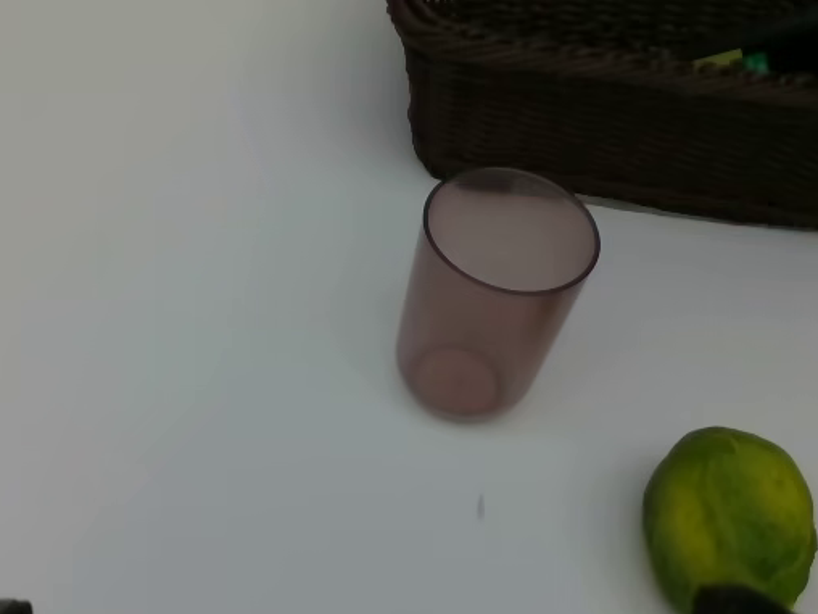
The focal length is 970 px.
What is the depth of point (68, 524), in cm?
38.6
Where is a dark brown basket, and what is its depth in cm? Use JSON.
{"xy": [561, 86], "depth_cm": 45.8}
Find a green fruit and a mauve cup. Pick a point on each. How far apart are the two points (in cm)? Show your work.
Green fruit: at (728, 501), depth: about 36.2 cm
Mauve cup: at (508, 248), depth: about 40.5 cm
Difference across the image: about 12.4 cm
Depth difference = 40.5 - 36.2 = 4.3 cm
Straight-line distance = sqrt(difference across the image^2 + depth difference^2) = sqrt(12.4^2 + 4.3^2) = 13.1 cm
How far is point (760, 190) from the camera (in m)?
0.506
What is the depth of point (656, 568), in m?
0.382
